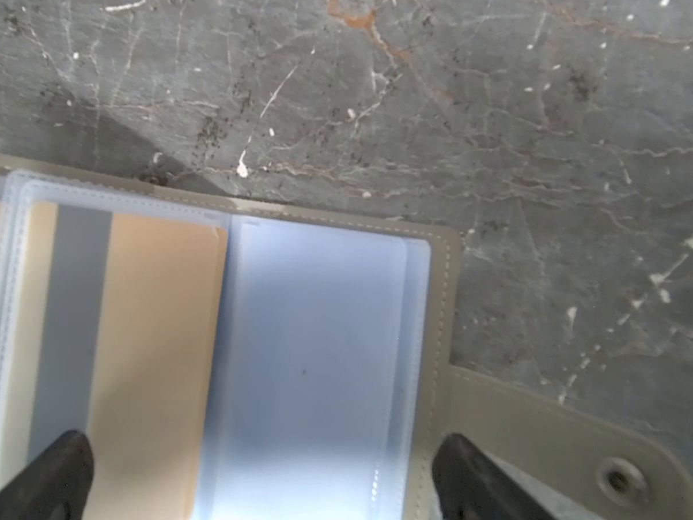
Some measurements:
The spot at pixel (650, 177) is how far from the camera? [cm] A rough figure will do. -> 15 cm
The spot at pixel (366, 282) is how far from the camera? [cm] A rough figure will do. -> 13 cm
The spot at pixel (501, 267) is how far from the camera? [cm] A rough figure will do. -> 14 cm
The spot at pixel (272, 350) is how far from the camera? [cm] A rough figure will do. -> 12 cm
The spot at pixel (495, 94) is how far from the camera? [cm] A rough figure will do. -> 14 cm
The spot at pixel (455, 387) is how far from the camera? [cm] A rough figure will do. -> 14 cm
